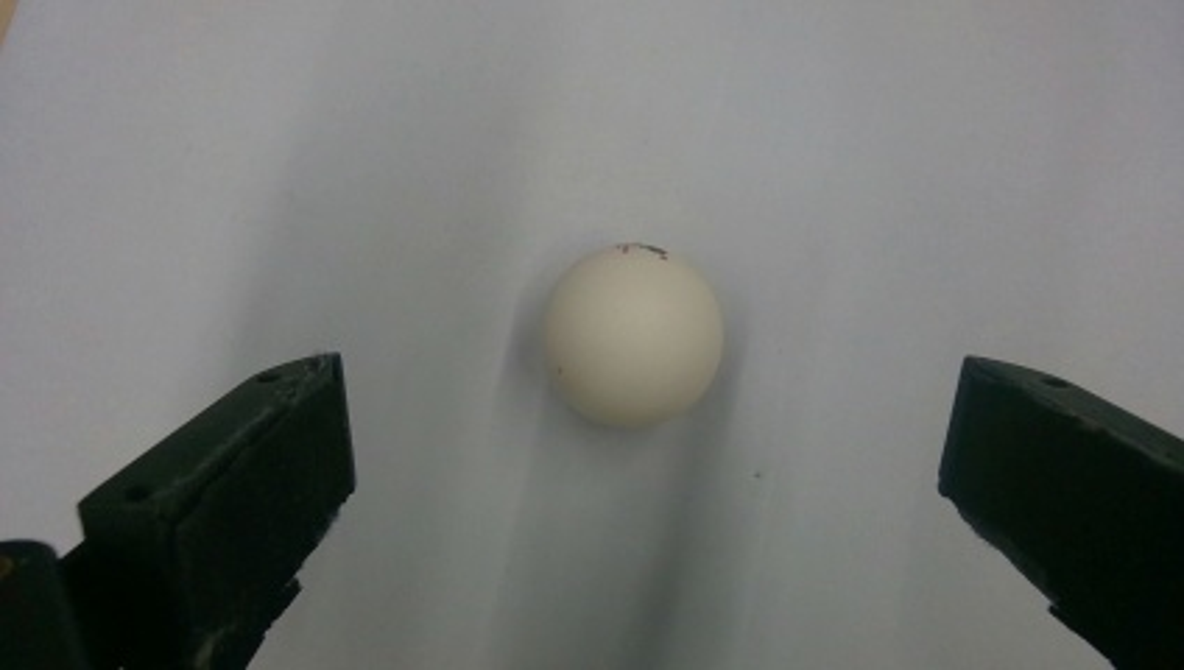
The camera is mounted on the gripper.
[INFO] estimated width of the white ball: 0.04m
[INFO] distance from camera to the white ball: 0.12m
